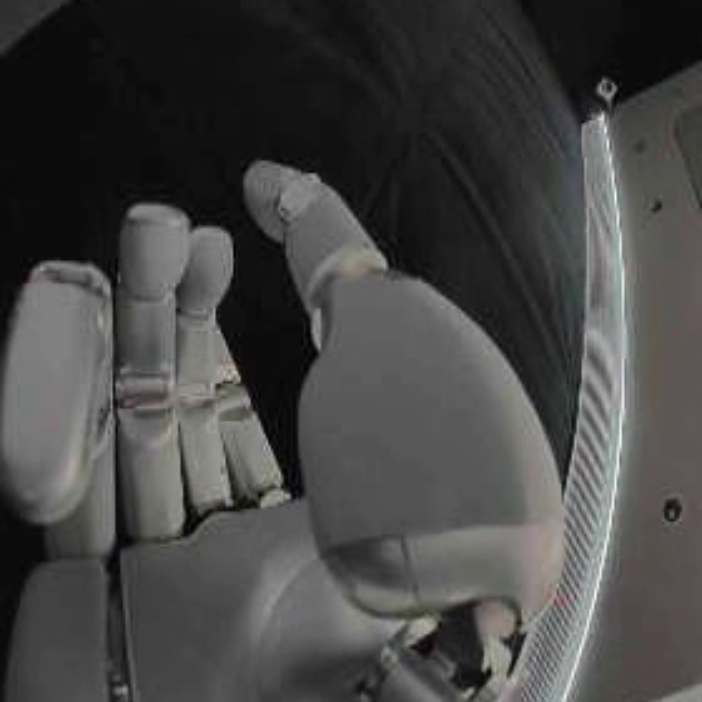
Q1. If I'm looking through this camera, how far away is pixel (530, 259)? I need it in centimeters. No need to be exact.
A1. About 127 centimeters from the camera.

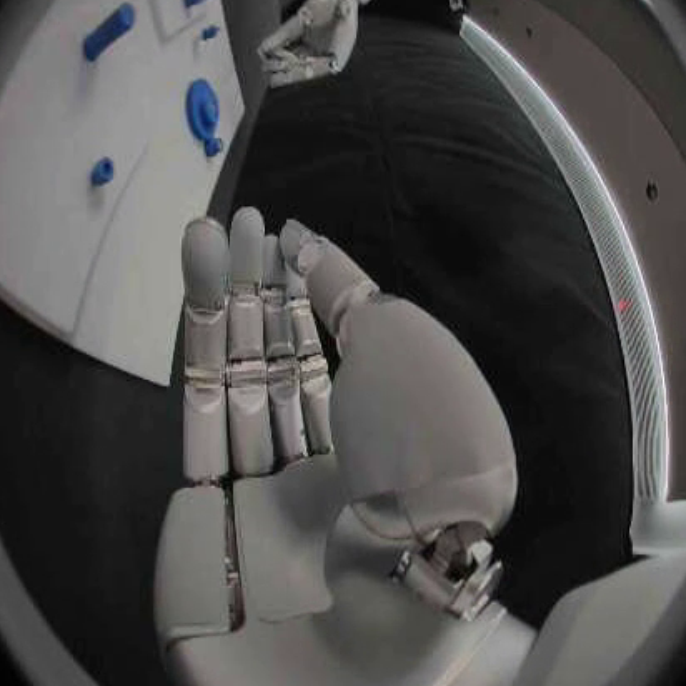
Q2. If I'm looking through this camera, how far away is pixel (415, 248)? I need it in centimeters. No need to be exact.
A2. About 71 centimeters from the camera.

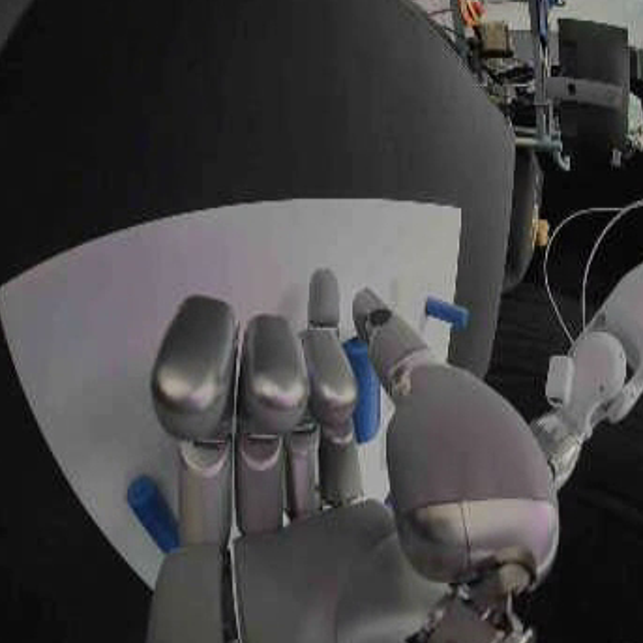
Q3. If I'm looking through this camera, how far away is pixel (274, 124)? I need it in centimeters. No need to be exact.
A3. About 11 centimeters from the camera.

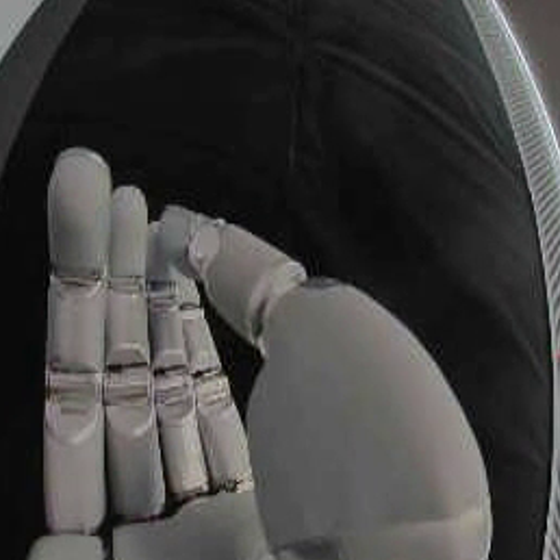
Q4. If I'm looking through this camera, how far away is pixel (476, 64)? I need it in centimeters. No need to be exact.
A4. About 140 centimeters from the camera.

